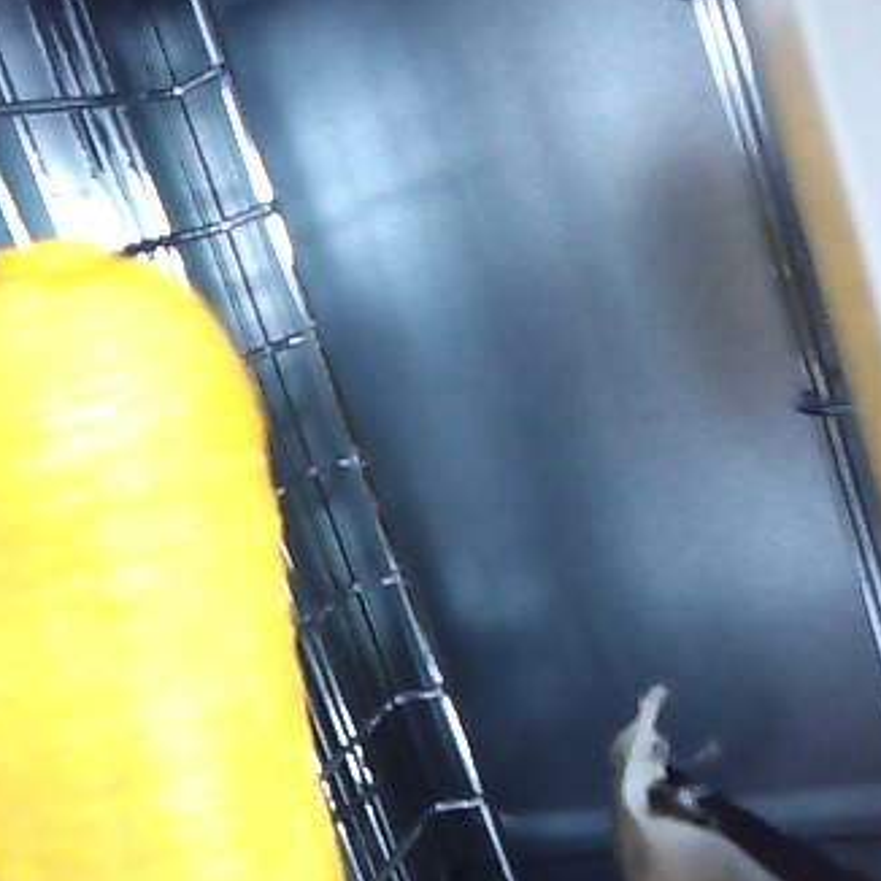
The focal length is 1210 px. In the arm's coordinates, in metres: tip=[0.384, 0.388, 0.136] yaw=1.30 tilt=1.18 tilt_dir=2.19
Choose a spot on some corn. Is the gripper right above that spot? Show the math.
Corn: pixel (112, 763)
Spot straight below the gripper: (266, 777)
Gap right in the picture ~ -0.024 m
Gap up in the picture ~ -0.004 m
Picture right, in the arm's axes = (cos(yaw), sin(yaw)) = (cos(1.30), sin(1.30)) = (0.267, 0.964)
Picture up, in the arm's axes = (-sin(yaw), cos(yaw)) = (-0.964, 0.267)
Move = gap right * picture right + gap up * picture up = -0.024 * (0.267, 0.964) + (-0.004) * (-0.964, 0.267) = (-0.003, -0.024) m
New position = tip + move = (0.384, 0.388) + (-0.003, -0.024) = (0.381, 0.364) m
Distance to move = sqrt((-0.003)**2 + (-0.024)**2) = 0.024 m
Lined up (within 0.02 m)? 0.024 >= 0.02, so no
